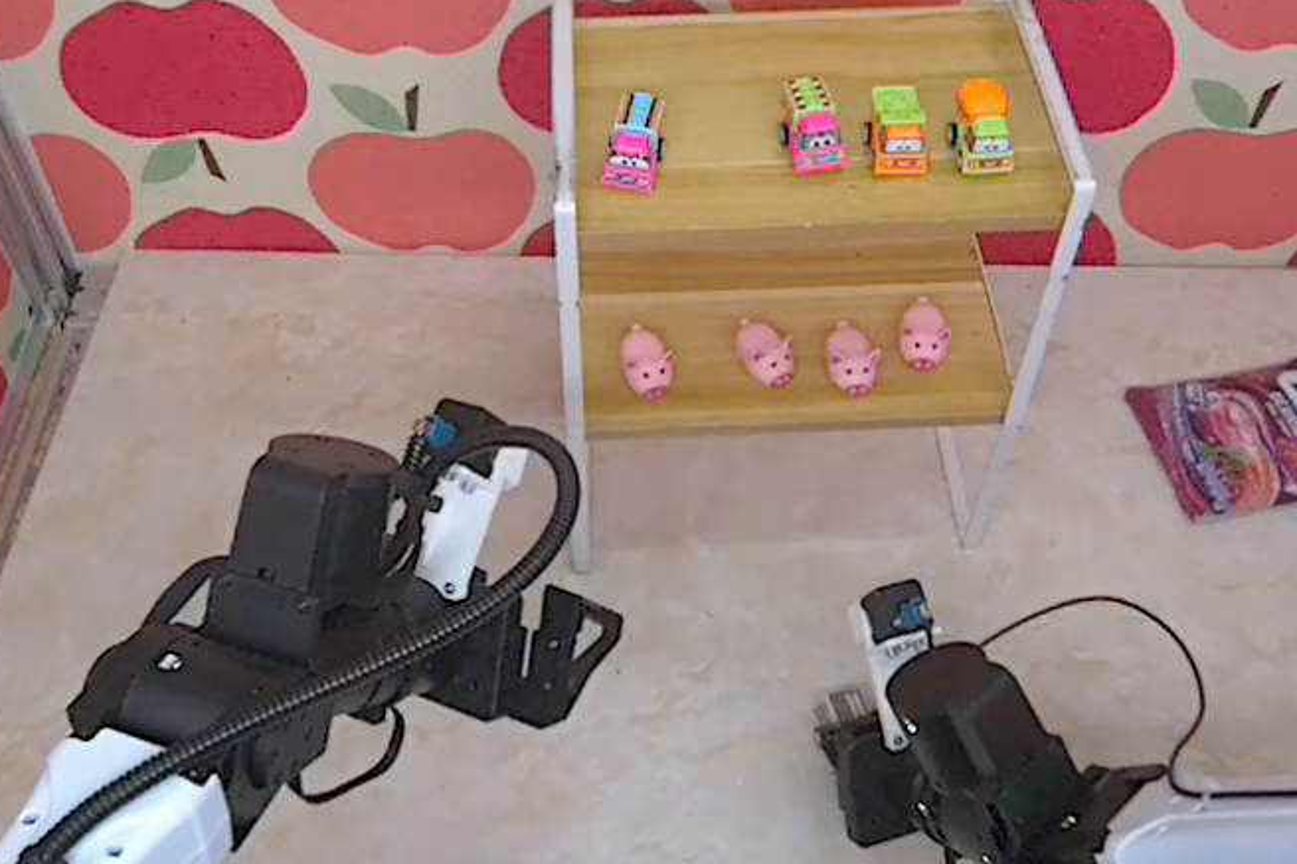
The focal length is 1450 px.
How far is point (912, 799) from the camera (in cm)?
81.6
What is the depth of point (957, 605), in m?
1.029
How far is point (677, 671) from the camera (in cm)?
100.0
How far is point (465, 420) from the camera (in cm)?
70.0
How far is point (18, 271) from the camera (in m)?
1.242
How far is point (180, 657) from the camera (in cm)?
56.6
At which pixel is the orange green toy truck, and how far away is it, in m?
(979, 127), 0.808 m
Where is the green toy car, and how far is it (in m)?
(900, 149), 0.808 m
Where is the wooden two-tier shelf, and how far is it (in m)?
(768, 220), 0.801 m
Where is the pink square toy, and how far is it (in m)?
(766, 354), 0.934 m
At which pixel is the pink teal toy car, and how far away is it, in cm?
(633, 161), 79.9 cm
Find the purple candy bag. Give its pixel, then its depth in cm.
(1254, 435), 108.9 cm
